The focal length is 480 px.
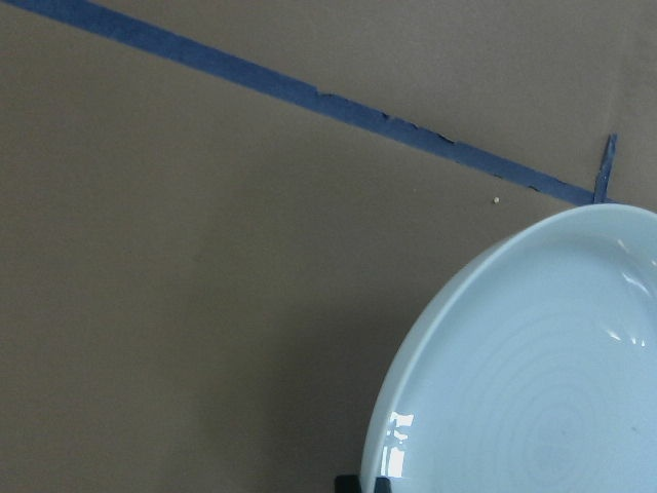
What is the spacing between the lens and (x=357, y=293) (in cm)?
20.8

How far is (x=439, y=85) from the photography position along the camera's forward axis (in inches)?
8.72

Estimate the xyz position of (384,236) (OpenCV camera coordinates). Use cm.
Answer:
(2.5, -0.8, 21.2)

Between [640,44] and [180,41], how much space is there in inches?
10.06

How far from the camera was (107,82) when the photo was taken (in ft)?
0.551

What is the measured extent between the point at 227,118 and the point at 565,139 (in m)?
0.177

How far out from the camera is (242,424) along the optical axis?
19.0 centimetres

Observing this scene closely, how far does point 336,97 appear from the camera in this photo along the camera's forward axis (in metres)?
0.201

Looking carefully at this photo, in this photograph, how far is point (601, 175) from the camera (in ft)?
0.867

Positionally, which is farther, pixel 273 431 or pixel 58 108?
pixel 273 431

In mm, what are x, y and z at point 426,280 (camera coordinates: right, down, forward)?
(45, 12, 221)

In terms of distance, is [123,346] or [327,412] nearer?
[123,346]

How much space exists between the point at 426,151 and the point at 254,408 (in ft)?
0.438

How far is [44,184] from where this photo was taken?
0.529 feet

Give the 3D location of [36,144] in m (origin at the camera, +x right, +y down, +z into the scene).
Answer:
(-0.097, -0.037, 0.160)

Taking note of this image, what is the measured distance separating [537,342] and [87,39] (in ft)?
0.644

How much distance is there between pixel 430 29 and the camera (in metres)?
0.219

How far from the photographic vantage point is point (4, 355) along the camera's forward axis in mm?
158

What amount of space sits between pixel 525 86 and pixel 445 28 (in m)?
0.053

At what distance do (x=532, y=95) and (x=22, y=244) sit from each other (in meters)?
0.234

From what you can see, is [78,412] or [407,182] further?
[407,182]
